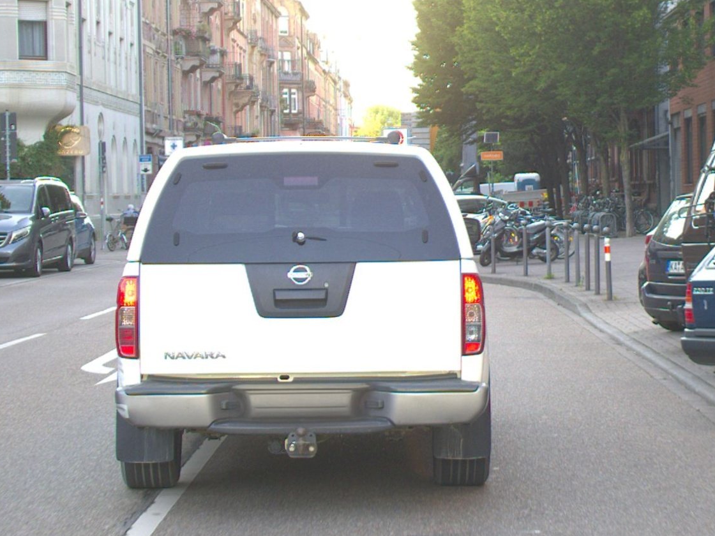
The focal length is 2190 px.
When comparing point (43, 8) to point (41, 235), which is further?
point (43, 8)

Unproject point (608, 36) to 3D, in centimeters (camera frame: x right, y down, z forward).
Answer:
(657, -602, 5699)

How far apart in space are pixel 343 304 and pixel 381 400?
1.53 ft

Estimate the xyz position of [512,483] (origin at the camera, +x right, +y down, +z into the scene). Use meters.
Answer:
(0.81, 1.12, 11.38)

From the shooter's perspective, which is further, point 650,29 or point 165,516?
point 650,29

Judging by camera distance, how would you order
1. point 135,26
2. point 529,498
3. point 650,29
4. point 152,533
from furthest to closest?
1. point 135,26
2. point 650,29
3. point 529,498
4. point 152,533

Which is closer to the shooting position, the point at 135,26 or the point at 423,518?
the point at 423,518

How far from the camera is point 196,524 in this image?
10101 millimetres

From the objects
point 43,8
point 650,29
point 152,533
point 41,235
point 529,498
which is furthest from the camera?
point 43,8

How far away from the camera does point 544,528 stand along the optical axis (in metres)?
9.98

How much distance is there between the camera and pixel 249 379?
9886 millimetres

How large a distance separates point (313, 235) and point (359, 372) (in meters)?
0.65

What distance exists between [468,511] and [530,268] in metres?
28.6

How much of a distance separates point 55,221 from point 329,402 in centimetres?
3177

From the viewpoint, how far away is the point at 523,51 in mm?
64427

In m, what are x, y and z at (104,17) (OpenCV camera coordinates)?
(-8.52, -8.37, 73.79)

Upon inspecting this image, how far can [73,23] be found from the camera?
64059 millimetres

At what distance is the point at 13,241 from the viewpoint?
40.5 m

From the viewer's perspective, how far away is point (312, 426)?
9892 mm

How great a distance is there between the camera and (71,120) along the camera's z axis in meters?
65.2

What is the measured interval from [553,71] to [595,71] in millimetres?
1458

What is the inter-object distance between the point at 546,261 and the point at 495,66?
3778 centimetres

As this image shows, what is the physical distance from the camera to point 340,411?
987 cm
